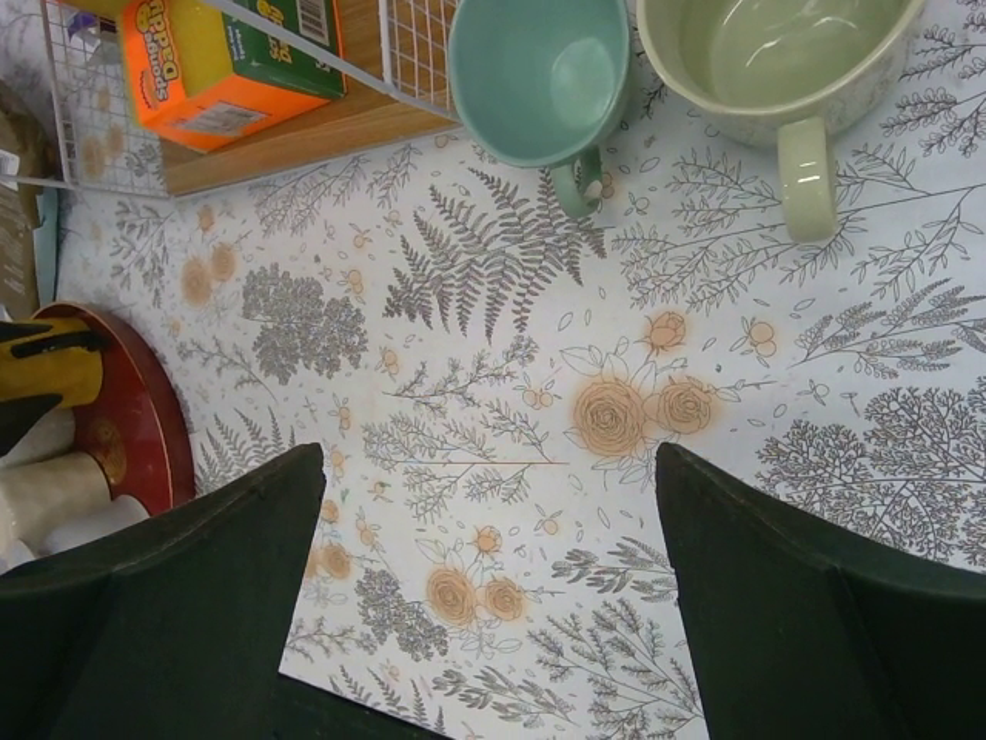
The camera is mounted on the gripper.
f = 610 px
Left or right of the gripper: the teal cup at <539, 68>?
right
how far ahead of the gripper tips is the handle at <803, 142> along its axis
4.1 in
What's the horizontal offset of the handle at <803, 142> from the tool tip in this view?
right: 4.0 in
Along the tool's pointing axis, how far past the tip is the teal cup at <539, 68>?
9.2 in
